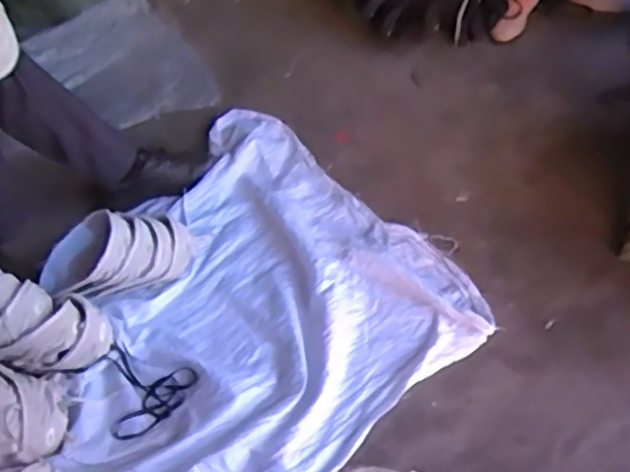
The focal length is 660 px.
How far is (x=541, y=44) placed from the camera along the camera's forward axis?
1.603m

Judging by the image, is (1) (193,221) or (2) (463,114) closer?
(1) (193,221)

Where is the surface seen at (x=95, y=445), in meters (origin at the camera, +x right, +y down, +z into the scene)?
(-0.340, 0.323, 1.000)

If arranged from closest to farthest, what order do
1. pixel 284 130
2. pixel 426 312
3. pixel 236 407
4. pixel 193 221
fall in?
pixel 236 407 < pixel 426 312 < pixel 193 221 < pixel 284 130

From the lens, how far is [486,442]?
102.3 centimetres

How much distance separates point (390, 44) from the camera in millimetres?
1559

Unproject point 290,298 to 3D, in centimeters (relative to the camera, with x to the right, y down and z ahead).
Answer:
(-4.3, 11.0, 116.0)

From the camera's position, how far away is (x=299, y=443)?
100.7 centimetres

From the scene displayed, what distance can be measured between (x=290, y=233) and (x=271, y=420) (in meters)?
0.364

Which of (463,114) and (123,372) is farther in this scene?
(463,114)

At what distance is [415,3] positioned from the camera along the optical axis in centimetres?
153.6

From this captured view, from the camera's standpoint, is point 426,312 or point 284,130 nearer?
point 426,312

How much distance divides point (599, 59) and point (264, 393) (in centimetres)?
110.1

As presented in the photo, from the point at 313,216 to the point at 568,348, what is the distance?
1.673 ft

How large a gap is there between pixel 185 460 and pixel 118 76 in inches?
35.89

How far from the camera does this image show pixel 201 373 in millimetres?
1080

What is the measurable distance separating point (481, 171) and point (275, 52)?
551mm

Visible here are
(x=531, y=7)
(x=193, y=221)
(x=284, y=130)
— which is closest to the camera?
(x=193, y=221)

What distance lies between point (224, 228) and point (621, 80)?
3.157 feet

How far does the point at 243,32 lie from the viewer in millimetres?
1551

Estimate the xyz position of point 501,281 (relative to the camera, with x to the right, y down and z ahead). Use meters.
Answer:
(0.332, 0.081, 1.200)

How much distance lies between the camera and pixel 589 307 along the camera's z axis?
3.784 ft

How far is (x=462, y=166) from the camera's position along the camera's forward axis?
137.0 centimetres
